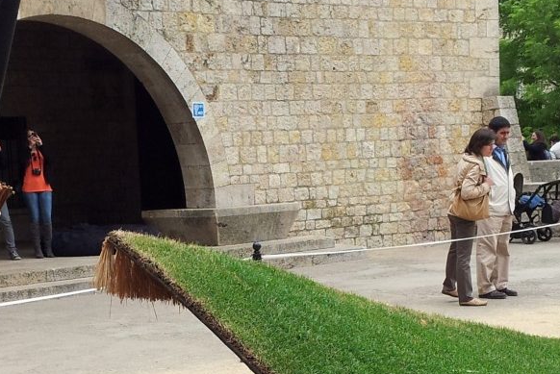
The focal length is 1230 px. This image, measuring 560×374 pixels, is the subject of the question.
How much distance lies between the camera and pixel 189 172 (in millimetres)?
15468

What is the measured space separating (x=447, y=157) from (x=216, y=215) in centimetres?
458

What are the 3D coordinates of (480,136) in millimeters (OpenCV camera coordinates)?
(1674, -419, 10463)

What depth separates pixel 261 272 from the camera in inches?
200

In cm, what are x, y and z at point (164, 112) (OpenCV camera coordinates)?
(-144, -92, 1532)

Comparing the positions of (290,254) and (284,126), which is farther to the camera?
(284,126)

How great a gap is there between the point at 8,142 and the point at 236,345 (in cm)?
1406

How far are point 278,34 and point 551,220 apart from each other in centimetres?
519

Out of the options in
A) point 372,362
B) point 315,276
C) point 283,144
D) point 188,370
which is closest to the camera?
point 372,362

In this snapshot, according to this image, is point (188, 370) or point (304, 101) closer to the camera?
point (188, 370)

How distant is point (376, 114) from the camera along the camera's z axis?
17.1 m

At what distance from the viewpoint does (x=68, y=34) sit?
18349 millimetres

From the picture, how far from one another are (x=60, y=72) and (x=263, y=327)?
14.4 m

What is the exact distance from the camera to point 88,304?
11.0 m

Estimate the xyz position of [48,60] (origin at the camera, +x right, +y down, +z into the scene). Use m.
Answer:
(-3.40, -1.86, 18.16)

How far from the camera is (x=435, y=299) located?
10907 millimetres

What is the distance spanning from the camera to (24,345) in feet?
28.6

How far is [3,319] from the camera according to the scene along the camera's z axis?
33.2ft

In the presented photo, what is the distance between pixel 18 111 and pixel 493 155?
8.89m

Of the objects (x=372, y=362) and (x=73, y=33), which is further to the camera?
(x=73, y=33)

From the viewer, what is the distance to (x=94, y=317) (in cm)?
1008

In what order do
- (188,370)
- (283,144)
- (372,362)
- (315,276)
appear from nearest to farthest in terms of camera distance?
(372,362), (188,370), (315,276), (283,144)

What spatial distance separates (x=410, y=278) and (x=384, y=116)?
4.63 m
